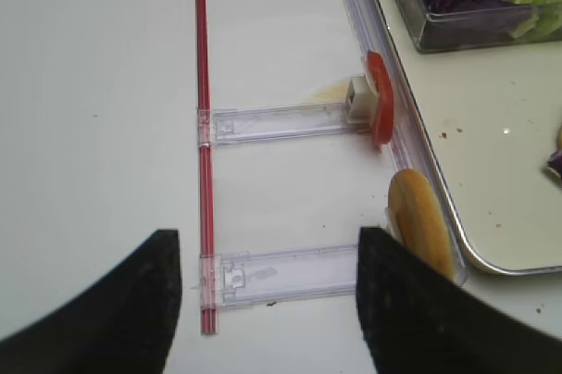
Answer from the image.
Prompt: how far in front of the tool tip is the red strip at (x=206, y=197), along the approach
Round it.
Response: Roughly 9in.

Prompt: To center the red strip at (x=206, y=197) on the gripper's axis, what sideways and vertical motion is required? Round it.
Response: Left: 2in and down: 4in.

